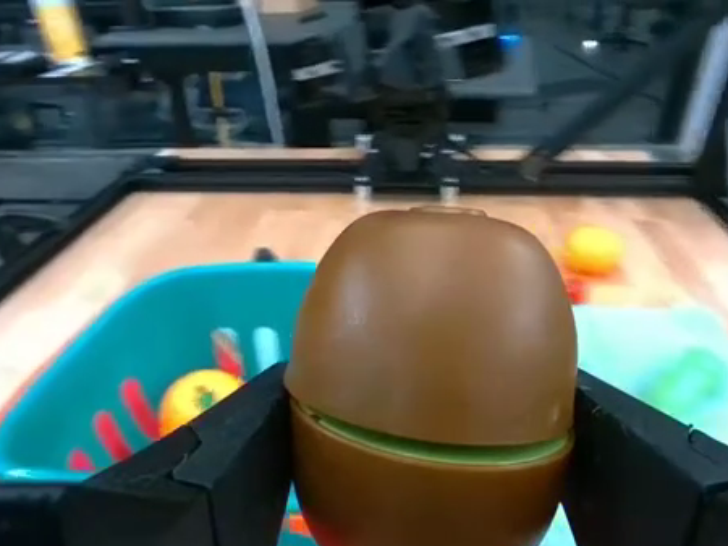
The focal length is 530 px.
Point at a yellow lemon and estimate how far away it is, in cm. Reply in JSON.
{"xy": [203, 388], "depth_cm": 30.4}
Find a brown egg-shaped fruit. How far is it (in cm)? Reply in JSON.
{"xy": [434, 342], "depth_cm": 7.6}
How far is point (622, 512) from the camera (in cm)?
7.3
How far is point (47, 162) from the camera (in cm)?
351.0
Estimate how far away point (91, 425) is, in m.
0.28
